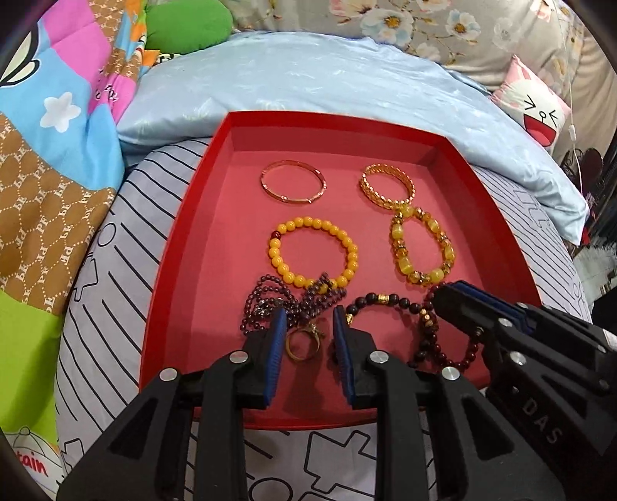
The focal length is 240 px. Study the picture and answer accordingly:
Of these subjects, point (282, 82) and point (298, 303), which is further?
point (282, 82)

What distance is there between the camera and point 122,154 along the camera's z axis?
22.6 centimetres

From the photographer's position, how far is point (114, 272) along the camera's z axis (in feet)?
0.467

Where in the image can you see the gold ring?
(303,347)

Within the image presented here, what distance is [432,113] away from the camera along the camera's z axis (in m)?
0.295

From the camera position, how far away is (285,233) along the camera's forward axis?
0.177 metres

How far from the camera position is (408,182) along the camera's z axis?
0.222 metres

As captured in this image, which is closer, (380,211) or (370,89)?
(380,211)

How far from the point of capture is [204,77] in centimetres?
28.9

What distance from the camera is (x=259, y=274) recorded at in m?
0.157

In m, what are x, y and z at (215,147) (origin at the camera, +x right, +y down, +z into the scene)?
(-0.076, -0.084, 0.170)

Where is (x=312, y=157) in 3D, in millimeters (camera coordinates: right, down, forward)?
(4, -96, 233)

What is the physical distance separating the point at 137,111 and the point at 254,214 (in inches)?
10.00

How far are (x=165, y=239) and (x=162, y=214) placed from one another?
30mm

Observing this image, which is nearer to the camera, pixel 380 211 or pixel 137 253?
pixel 137 253

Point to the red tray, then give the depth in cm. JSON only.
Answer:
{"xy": [185, 246], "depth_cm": 12.9}

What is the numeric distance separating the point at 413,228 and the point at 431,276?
0.050 meters

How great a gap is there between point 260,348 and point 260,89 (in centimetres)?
30.8

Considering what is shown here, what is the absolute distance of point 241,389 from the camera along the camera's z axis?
65mm
